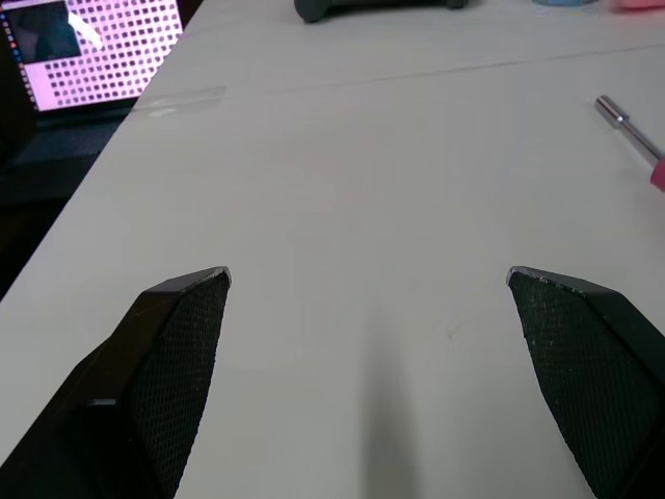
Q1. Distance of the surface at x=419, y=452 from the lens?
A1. 14.3 cm

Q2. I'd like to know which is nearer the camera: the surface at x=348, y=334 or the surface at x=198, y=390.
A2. the surface at x=198, y=390

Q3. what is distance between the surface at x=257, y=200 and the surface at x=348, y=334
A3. 12.0 cm

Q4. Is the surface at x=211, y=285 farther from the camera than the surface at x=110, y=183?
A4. nope

